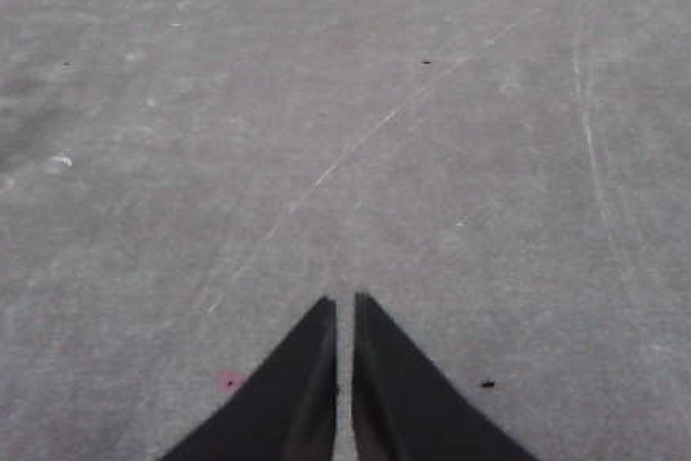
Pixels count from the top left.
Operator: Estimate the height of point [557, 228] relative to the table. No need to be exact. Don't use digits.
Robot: Zero millimetres
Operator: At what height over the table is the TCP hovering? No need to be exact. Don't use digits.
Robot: One hundred fourteen millimetres
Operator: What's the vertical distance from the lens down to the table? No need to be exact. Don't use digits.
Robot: Two hundred eight millimetres
